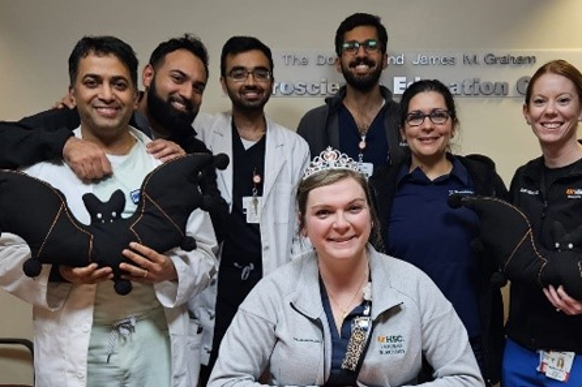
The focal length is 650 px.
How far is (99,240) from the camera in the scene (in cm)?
181

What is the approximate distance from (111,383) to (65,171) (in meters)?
0.66

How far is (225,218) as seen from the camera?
2484mm

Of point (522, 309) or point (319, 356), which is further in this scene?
point (522, 309)

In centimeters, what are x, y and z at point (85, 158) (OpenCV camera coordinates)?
(-60, -10, 193)

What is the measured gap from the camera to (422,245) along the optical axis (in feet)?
7.25

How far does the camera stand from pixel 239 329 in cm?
176

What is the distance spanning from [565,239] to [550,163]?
0.32m

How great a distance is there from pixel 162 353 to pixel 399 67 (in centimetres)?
190

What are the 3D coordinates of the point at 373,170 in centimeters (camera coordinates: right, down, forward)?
(35, -10, 269)

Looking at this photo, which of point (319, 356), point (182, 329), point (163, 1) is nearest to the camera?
point (319, 356)

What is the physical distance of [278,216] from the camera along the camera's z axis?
263cm

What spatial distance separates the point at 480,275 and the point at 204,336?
1.10 m

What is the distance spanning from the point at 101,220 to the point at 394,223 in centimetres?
100

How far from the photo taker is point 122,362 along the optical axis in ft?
6.52

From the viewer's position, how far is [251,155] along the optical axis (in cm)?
268

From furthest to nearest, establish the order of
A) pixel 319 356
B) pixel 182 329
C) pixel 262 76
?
1. pixel 262 76
2. pixel 182 329
3. pixel 319 356

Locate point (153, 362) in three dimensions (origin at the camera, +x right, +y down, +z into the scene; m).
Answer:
(-0.43, 0.53, 2.04)

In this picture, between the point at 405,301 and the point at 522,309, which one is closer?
the point at 405,301

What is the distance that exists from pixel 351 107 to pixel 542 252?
1.22 metres

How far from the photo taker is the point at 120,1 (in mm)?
3300

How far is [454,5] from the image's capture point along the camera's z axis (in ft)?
10.5

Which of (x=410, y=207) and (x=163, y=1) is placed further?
(x=163, y=1)
